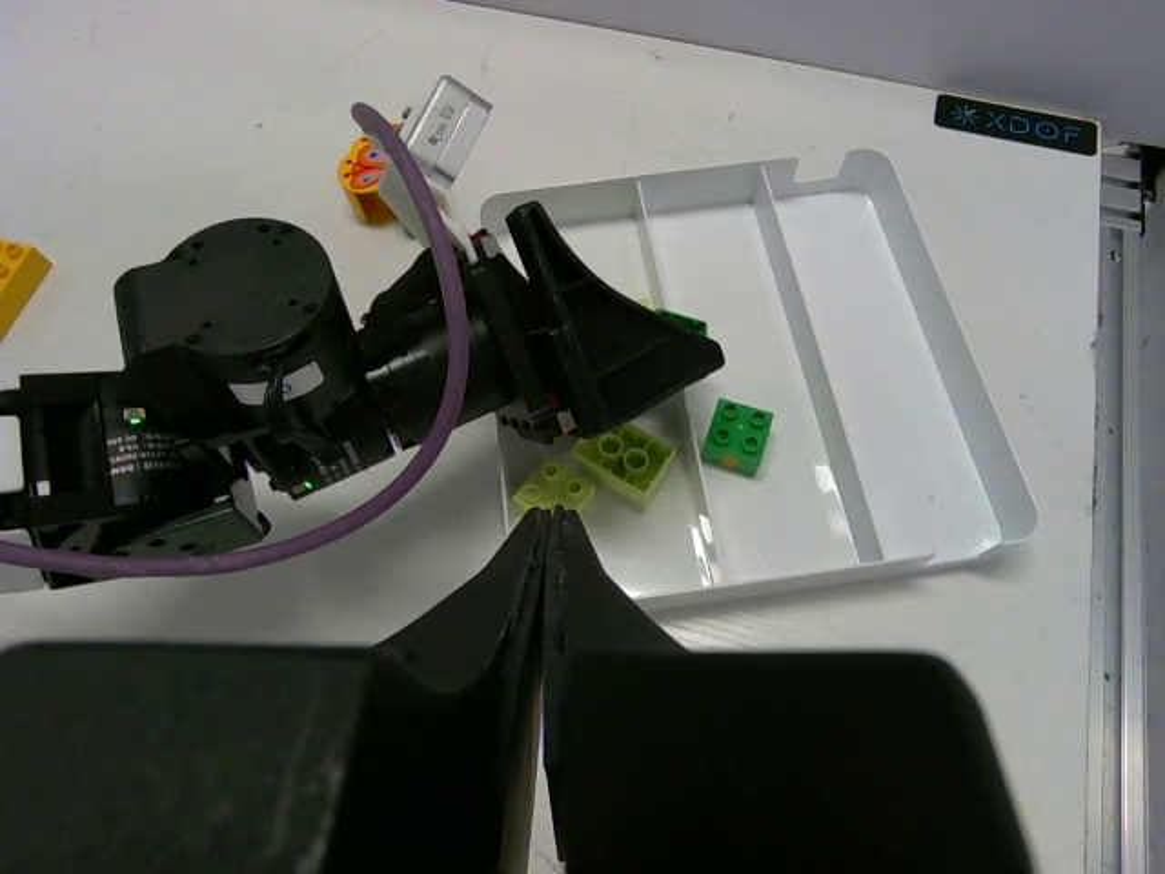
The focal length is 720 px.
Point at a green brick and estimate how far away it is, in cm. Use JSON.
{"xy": [628, 459], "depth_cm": 38.7}
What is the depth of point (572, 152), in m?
0.505
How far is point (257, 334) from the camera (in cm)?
22.5
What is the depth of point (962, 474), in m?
0.394
